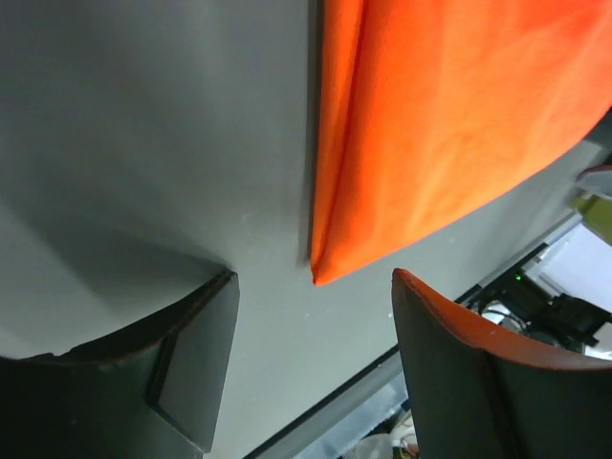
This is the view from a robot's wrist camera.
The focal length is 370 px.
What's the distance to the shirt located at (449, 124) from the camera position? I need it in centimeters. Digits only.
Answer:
15.2
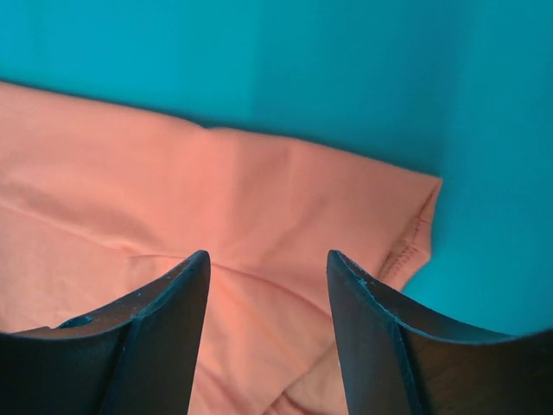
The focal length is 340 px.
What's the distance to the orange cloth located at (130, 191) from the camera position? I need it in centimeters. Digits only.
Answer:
25.2
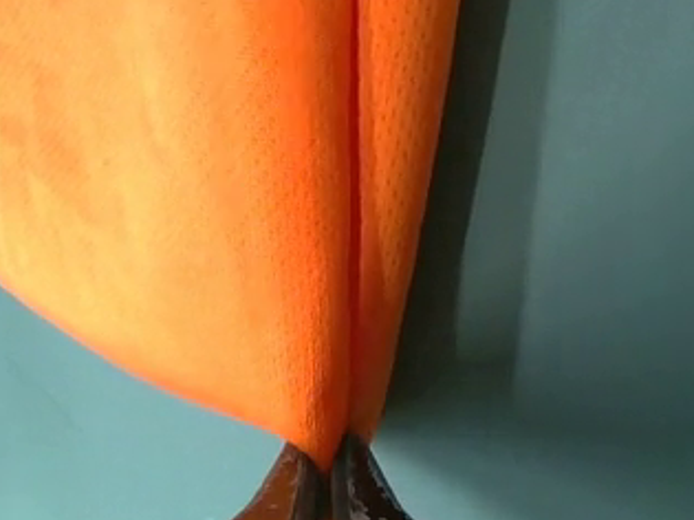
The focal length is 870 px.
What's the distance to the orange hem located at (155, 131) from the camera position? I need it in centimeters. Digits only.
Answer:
14.8
